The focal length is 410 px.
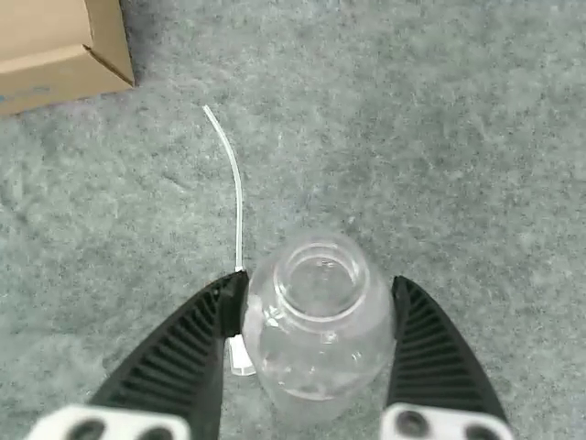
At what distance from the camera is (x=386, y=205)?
0.235m

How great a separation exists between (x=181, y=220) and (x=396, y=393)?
180mm

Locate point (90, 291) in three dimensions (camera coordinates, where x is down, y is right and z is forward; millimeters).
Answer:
(40, -123, 239)

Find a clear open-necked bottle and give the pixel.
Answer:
[316,335]

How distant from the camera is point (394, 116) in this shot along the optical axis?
0.765ft

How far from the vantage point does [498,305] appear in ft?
0.780

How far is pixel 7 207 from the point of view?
23.7cm

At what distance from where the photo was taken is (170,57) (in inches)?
9.18

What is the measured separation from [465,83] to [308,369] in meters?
0.188

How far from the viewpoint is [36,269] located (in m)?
0.239

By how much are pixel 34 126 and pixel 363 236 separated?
7.80 inches

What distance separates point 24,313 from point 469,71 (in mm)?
289

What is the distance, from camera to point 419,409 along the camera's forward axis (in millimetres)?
77

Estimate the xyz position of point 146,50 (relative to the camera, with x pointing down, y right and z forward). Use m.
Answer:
(-0.096, -0.088, 0.233)

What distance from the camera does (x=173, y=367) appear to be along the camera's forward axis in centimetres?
9.1
